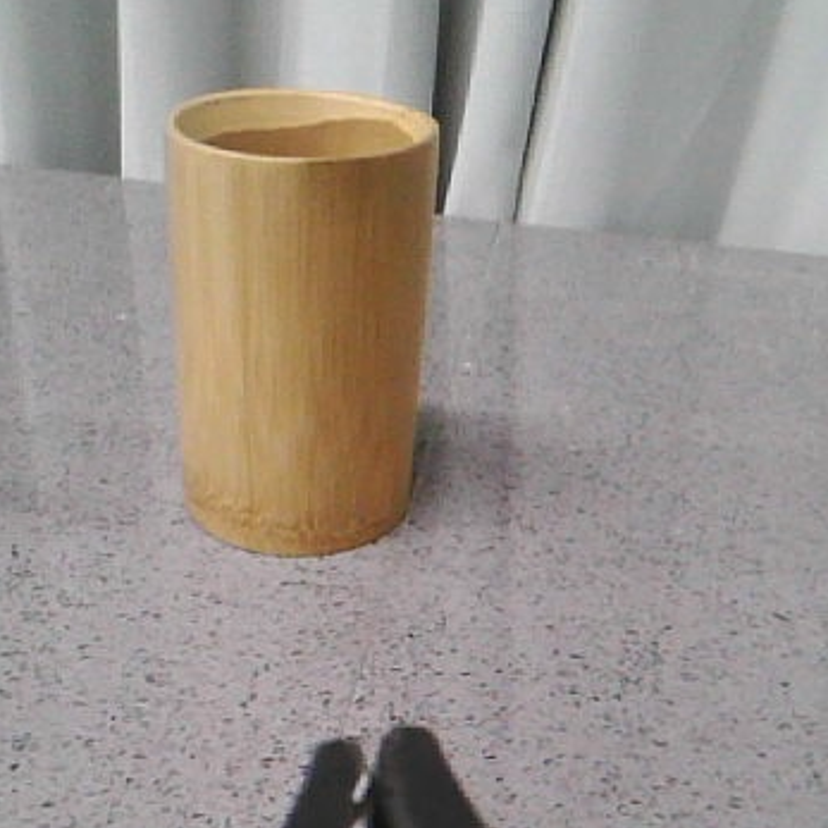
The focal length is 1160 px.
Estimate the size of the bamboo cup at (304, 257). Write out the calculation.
True size ≈ 14.6 cm
Edge pixels: (304, 91), (304, 554)
Apparent size = 554 − 91 = 463 px
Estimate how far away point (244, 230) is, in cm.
31.4
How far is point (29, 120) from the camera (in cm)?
71.6
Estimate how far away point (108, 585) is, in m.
0.363
